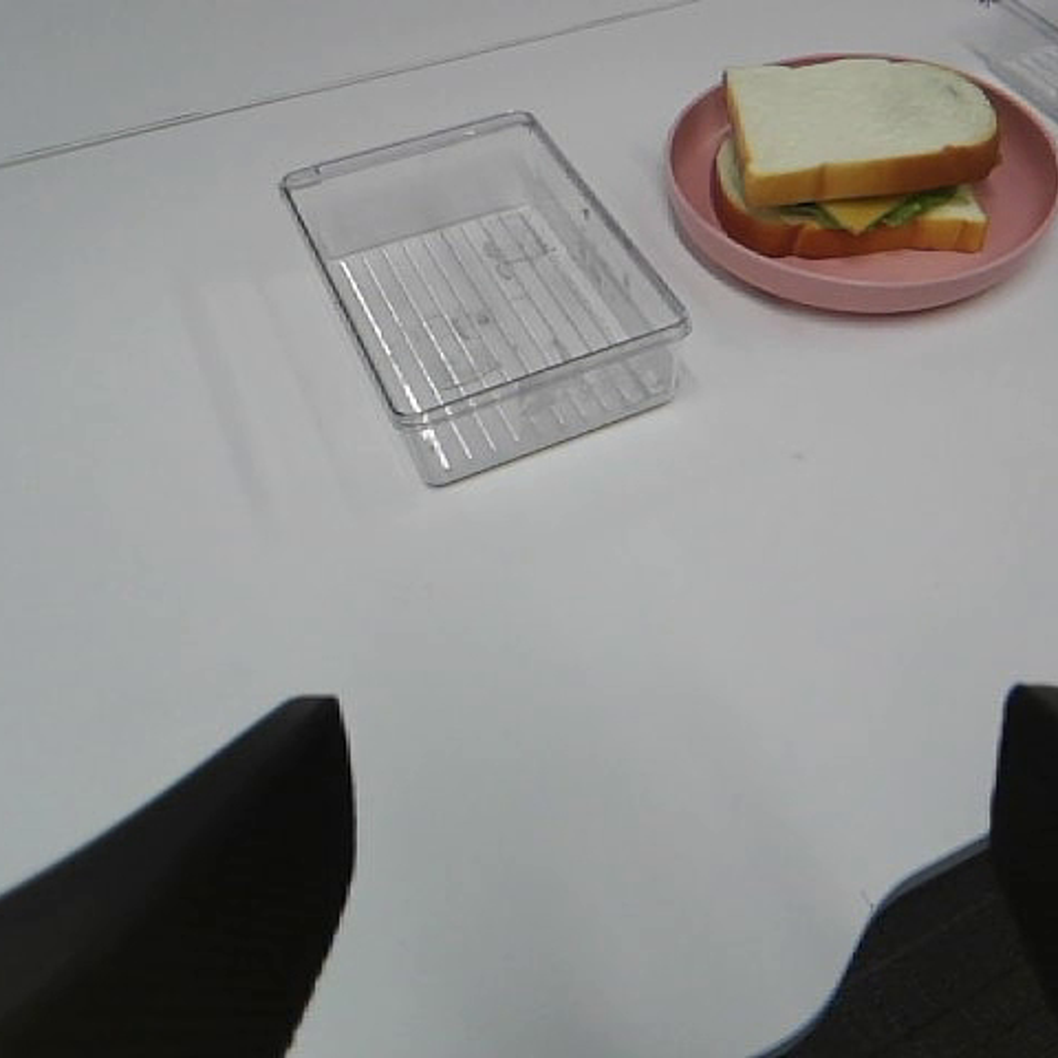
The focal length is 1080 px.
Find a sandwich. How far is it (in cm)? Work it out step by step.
Position in the image: (854, 155)
Opposite edges: (717, 157), (997, 157)
Size in the image = 997 − 717 = 280 px
Real size ≈ 14.6 cm
Depth = focal length × real size ÷ size in the image = 1080 × 14.6 ÷ 280 = 56.3 cm
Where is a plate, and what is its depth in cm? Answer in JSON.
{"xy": [902, 281], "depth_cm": 55.2}
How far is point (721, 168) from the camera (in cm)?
58.8
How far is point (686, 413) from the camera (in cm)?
49.9
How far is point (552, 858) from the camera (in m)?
0.364
